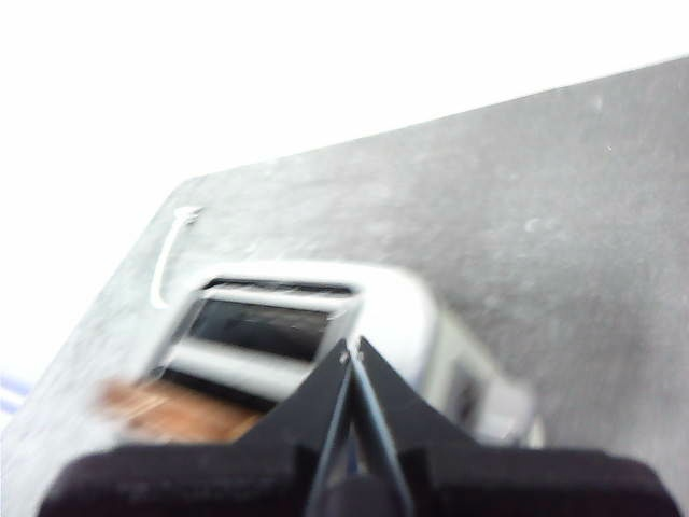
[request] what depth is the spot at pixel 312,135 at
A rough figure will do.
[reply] 77 centimetres
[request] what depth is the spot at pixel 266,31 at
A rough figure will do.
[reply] 62 centimetres
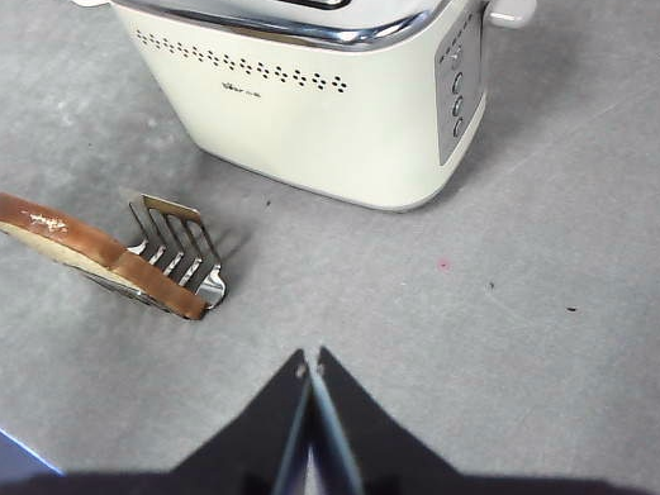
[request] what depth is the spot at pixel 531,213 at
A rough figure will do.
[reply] 43 centimetres
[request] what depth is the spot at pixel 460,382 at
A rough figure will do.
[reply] 38 centimetres
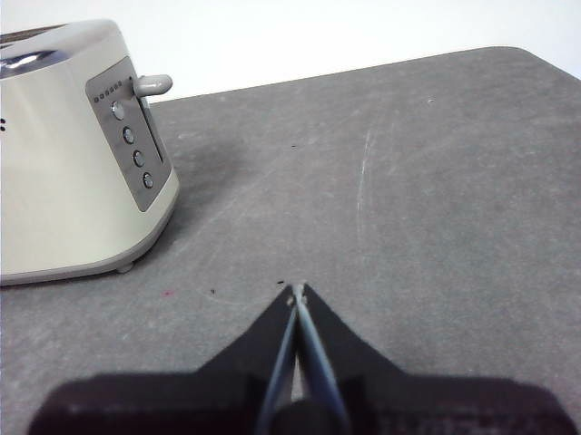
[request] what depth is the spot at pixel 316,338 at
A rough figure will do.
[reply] 9 centimetres
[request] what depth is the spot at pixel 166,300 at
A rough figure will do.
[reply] 32 centimetres
